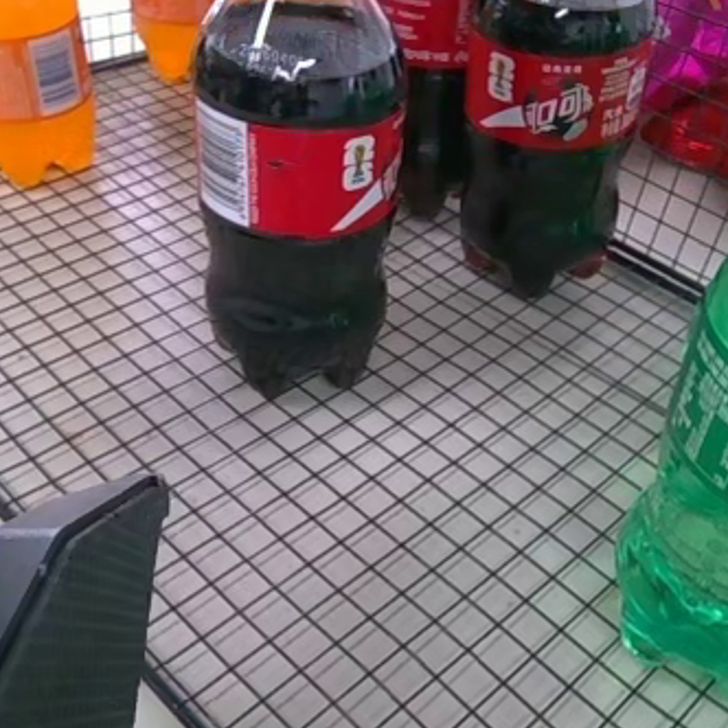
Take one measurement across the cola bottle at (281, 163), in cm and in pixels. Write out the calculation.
Actual size ≈ 5.8 cm
Opposite edges: (198, 163), (397, 163)
Size in the image = 397 - 198 = 199 px
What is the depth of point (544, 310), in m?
0.35
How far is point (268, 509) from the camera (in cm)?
26.8
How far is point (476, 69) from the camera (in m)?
0.30
